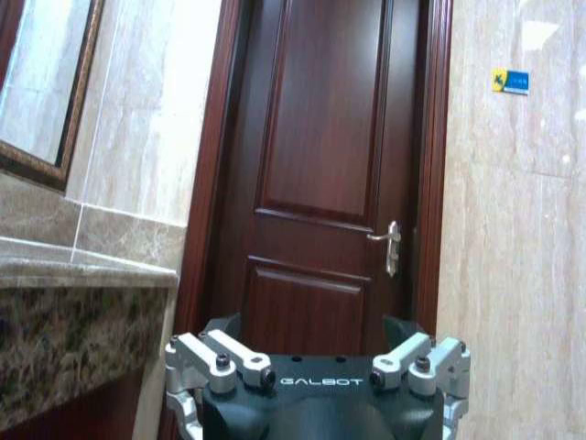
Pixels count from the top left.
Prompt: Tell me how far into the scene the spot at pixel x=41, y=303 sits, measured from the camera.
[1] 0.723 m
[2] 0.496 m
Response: 2

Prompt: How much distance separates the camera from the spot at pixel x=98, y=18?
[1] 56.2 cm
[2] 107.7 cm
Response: 2

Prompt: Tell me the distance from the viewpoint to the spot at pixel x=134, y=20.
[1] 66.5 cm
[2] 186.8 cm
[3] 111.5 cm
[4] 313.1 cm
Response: 3

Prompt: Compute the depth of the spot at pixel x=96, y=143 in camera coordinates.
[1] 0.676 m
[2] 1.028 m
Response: 2

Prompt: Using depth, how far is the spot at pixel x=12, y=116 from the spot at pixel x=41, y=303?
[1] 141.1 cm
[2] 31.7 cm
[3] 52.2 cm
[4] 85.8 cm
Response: 4

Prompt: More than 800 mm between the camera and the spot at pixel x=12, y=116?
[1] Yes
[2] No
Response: 1

